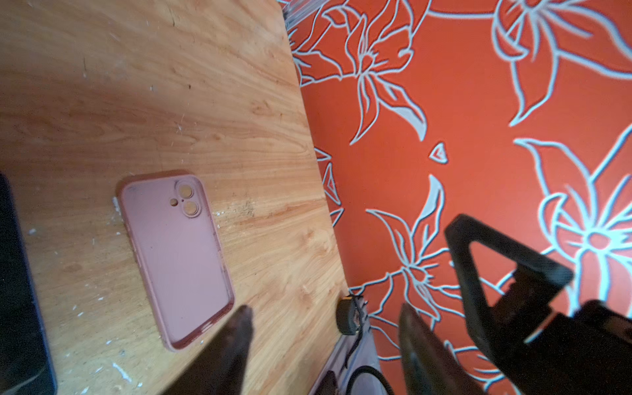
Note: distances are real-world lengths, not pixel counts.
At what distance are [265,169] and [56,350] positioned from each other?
0.268m

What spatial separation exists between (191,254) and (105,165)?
10.6cm

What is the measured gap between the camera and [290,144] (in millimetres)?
445

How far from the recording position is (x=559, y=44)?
14.65 inches

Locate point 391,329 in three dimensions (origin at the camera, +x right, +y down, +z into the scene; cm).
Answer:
(17.9, 32.4, 55.5)

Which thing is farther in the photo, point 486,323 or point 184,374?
point 486,323

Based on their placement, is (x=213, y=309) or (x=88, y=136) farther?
(x=213, y=309)

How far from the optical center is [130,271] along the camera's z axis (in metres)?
0.188

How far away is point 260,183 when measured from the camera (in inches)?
13.69

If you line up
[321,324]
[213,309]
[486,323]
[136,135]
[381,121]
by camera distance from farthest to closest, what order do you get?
[381,121], [321,324], [213,309], [136,135], [486,323]

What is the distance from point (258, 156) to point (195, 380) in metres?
0.322

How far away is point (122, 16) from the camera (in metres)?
0.225

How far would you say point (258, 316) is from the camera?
29.1 centimetres

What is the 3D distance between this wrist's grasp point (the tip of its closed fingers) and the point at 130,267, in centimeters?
18.6

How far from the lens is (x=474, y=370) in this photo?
1.565 feet

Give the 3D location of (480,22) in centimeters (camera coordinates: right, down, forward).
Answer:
(30.5, -29.9, 42.0)

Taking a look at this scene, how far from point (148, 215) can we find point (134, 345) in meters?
0.100

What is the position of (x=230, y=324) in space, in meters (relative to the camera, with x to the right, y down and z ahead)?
(-0.031, 0.044, 0.078)

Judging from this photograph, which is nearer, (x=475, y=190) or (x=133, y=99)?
(x=133, y=99)

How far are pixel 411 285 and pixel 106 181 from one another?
0.562m

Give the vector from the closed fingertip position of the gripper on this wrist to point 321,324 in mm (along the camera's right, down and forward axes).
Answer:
(3, 178, 308)

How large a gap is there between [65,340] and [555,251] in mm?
647

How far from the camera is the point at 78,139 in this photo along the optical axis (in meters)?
0.178

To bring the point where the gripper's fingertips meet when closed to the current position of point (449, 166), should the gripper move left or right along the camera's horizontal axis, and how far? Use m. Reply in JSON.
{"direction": "right", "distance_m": 0.271}

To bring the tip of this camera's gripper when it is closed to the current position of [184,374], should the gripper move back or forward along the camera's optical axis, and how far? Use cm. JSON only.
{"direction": "back", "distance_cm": 3.5}

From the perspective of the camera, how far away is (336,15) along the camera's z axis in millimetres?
547

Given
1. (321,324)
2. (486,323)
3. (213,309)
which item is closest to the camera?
(486,323)
